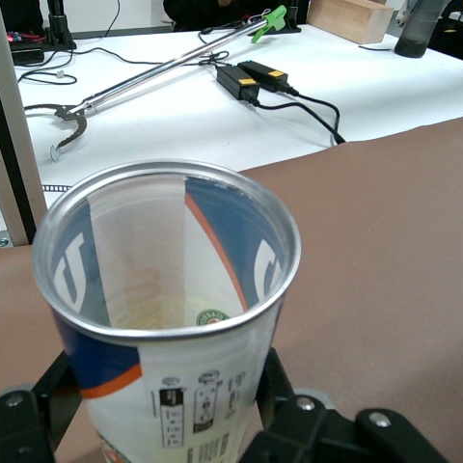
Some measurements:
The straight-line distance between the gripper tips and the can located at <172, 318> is 3.5cm.
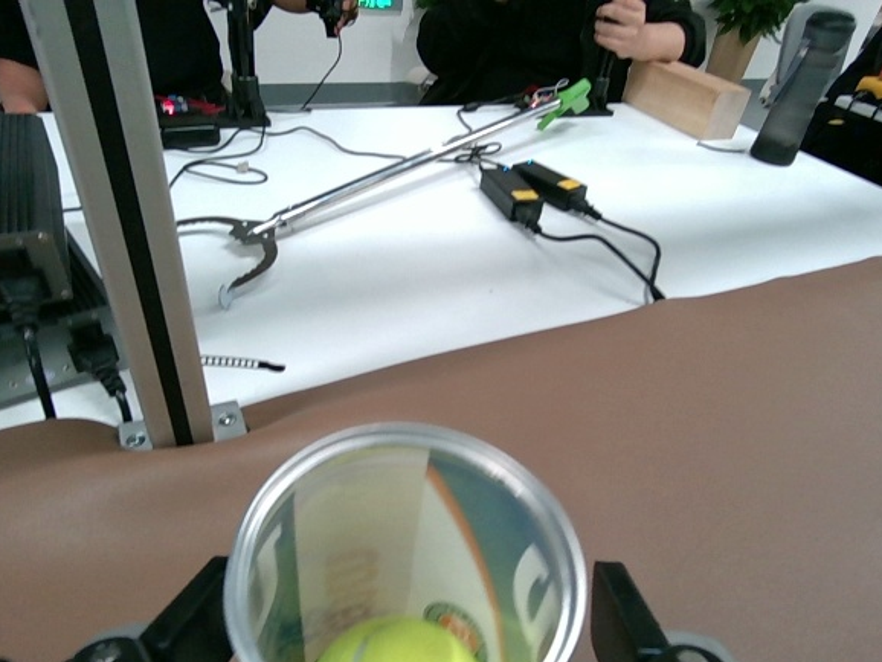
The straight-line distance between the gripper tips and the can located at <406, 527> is 2.0cm.
